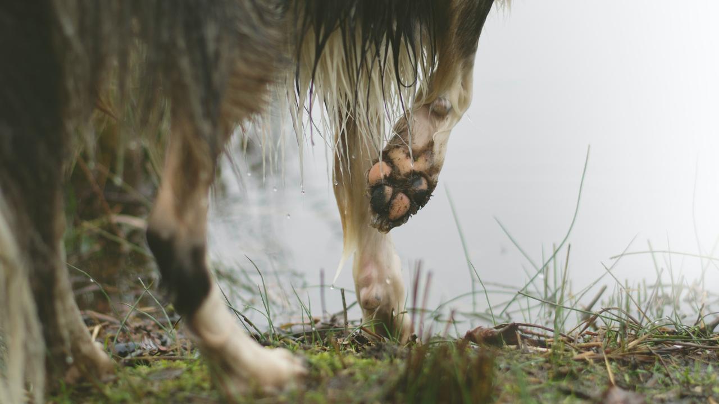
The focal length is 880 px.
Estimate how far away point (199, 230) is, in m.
0.550
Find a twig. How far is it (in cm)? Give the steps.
Location: (344, 312)
Edge pixels: (342, 288), (346, 335)
Size in pixels = sqrt((346 - 342)^2 + (335 - 288)^2) = 47 px
True size: about 4.3 cm
Distance = focal length * true size / size in pixels = 880 * 4.3 / 47 = 80.5 cm
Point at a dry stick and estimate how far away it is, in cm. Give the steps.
Location: (415, 293)
Edge pixels: (411, 331), (418, 261)
Size in pixels = sqrt((418 - 411)^2 + (331 - 261)^2) = 70 px
True size: about 4.7 cm
Distance = focal length * true size / size in pixels = 880 * 4.7 / 70 = 59.1 cm
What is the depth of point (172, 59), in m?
0.542
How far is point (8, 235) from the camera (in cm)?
52.8
